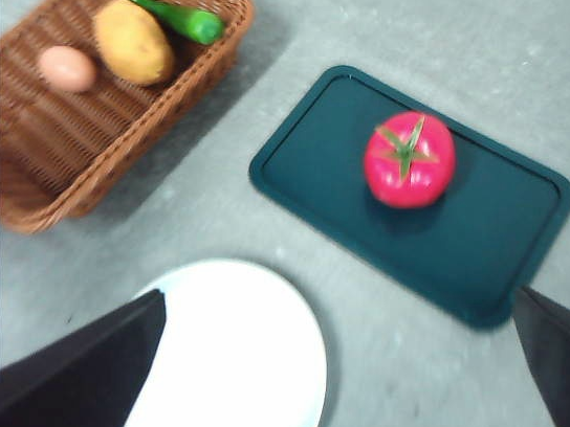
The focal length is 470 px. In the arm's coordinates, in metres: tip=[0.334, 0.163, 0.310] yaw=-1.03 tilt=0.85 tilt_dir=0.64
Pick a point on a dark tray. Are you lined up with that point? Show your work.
Dark tray: at (488, 243)
Going straight down, the gripper lands at: (376, 390)
Gap right in the image ~ 0.100 m
Gap up in the image ~ 0.115 m
Image right, in the arm's axes = (cos(yaw), sin(yaw)) = (cos(-1.03), sin(-1.03)) = (0.515, -0.857)
Image up, in the arm's axes = (-sin(yaw), cos(yaw)) = (0.857, 0.515)
Move = gap right * image right + gap up * image up = 0.100 * (0.515, -0.857) + 0.115 * (0.857, 0.515) = (0.150, -0.026) m
Target = tip + move = (0.334, 0.163) + (0.150, -0.026) = (0.484, 0.137) m
Length of the move = sqrt(0.150**2 + (-0.026)**2) = 0.152 m
Lined up (within 0.02 m)? 0.152 >= 0.02, so no
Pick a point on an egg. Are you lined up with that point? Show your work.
Egg: at (67, 68)
Going straight down, the gripper lands at: (376, 390)
Gap right in the image ~ -0.279 m
Gap up in the image ~ 0.272 m
Image right, in the arm's axes = (cos(yaw), sin(yaw)) = (cos(-1.03), sin(-1.03)) = (0.515, -0.857)
Image up, in the arm's axes = (-sin(yaw), cos(yaw)) = (0.857, 0.515)
Move = gap right * image right + gap up * image up = -0.279 * (0.515, -0.857) + 0.272 * (0.857, 0.515) = (0.089, 0.379) m
Target = tip + move = (0.334, 0.163) + (0.089, 0.379) = (0.423, 0.542) m
Length of the move = sqrt(0.089**2 + 0.379**2) = 0.389 m
Lined up (within 0.02 m)? 0.389 >= 0.02, so no
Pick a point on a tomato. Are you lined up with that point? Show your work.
Tomato: at (409, 159)
Going straight down, the gripper lands at: (376, 390)
Gap right in the image ~ 0.033 m
Gap up in the image ~ 0.161 m
Image right, in the arm's axes = (cos(yaw), sin(yaw)) = (cos(-1.03), sin(-1.03)) = (0.515, -0.857)
Image up, in the arm's axes = (-sin(yaw), cos(yaw)) = (0.857, 0.515)
Move = gap right * image right + gap up * image up = 0.033 * (0.515, -0.857) + 0.161 * (0.857, 0.515) = (0.155, 0.055) m
Target = tip + move = (0.334, 0.163) + (0.155, 0.055) = (0.489, 0.218) m
Length of the move = sqrt(0.155**2 + 0.055**2) = 0.164 m
Lined up (within 0.02 m)? 0.164 >= 0.02, so no
